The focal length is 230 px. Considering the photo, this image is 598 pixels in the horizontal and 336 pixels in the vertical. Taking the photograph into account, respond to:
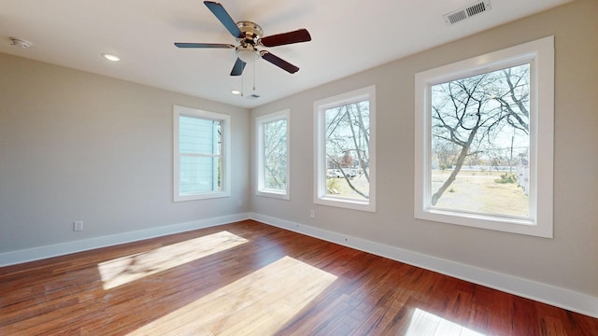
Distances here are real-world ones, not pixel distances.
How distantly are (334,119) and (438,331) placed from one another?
2.97 meters

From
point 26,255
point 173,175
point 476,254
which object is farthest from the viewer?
point 173,175

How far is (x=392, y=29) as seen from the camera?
7.54 ft

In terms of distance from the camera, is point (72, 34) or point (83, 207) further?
point (83, 207)

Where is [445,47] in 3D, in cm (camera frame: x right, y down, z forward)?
(166, -137, 257)

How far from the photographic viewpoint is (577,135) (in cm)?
191

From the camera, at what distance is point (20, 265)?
109 inches

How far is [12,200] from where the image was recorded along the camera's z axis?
2.83m

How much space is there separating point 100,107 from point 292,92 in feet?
9.89

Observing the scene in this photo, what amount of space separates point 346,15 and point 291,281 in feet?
8.82

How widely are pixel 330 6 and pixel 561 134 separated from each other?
2.30 metres

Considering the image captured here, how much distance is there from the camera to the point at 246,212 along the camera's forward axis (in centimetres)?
525

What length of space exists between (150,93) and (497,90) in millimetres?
4845

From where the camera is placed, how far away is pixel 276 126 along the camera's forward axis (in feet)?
16.0

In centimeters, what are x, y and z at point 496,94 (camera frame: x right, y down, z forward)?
(206, -76, 236)

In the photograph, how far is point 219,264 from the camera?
2.82 metres

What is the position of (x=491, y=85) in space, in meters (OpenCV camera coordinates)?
(2.03, -0.87, 2.40)

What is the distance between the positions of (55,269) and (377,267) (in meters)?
3.82

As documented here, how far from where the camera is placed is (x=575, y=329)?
5.58 feet

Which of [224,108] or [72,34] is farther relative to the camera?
[224,108]

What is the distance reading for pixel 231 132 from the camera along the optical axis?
4.95 m

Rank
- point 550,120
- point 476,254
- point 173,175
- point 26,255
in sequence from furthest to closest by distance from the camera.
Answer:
point 173,175
point 26,255
point 476,254
point 550,120

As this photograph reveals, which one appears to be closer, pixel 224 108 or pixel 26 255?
pixel 26 255
